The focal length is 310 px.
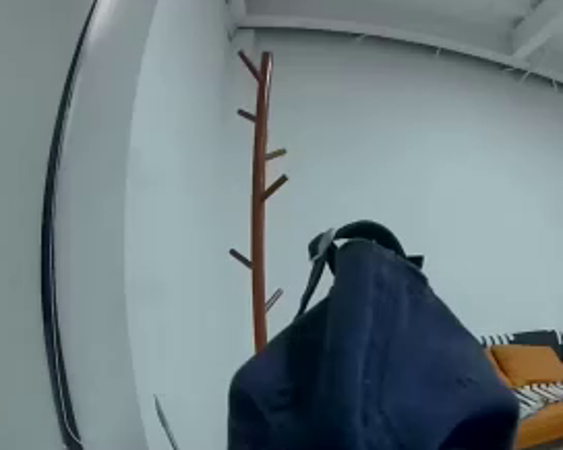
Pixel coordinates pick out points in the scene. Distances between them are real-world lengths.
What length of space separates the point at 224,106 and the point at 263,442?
6.289 feet

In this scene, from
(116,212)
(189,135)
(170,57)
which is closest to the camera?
(116,212)

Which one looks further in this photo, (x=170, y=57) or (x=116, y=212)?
(x=170, y=57)

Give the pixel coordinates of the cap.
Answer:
(363, 366)

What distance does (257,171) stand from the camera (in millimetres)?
791

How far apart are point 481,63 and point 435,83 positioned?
447mm

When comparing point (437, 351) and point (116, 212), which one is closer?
point (437, 351)

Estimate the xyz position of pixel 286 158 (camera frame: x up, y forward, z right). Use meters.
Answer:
(0.375, 1.825, 0.023)

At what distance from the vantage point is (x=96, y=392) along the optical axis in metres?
0.794

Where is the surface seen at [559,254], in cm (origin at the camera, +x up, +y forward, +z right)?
(-11.4, 161.8, 190.6)

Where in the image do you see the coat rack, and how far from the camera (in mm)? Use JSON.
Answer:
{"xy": [259, 198], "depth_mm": 780}

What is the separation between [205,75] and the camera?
1487 mm

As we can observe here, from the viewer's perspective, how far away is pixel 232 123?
1814 millimetres

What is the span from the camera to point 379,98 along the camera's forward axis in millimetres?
1847

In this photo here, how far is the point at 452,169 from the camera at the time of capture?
5.774 feet

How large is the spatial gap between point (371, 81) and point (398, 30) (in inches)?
14.81

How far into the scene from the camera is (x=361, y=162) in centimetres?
180.1

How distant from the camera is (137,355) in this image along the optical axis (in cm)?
83.4

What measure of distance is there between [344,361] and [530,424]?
1.702 meters
